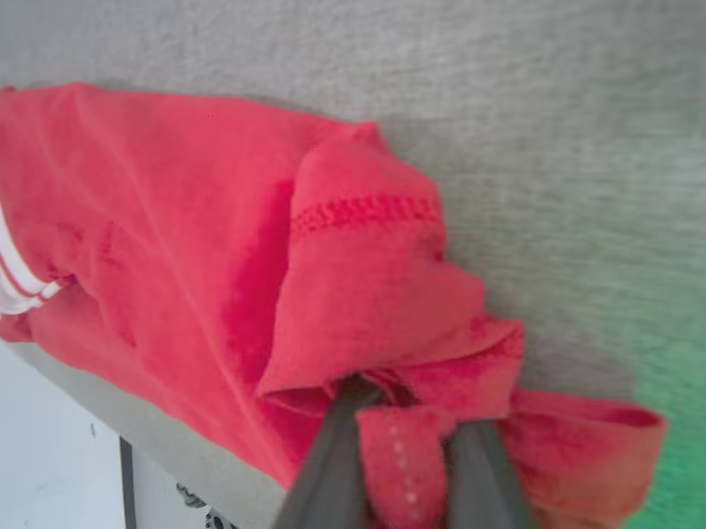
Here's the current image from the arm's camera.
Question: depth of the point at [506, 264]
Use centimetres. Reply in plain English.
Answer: The depth of the point at [506, 264] is 8.1 cm.

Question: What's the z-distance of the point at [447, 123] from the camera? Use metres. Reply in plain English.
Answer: The point at [447, 123] sits 0.087 m from the camera.

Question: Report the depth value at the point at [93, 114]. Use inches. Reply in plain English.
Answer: Along the camera's viewing axis, the point at [93, 114] is 5.6 in out.

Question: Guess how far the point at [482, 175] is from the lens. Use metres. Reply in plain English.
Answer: The camera sees the point at [482, 175] at a depth of 0.083 m.

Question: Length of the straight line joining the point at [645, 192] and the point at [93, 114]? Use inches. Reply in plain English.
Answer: The vector from the point at [645, 192] to the point at [93, 114] has a length of 6.9 in.

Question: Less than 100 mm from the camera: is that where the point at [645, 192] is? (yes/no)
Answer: yes

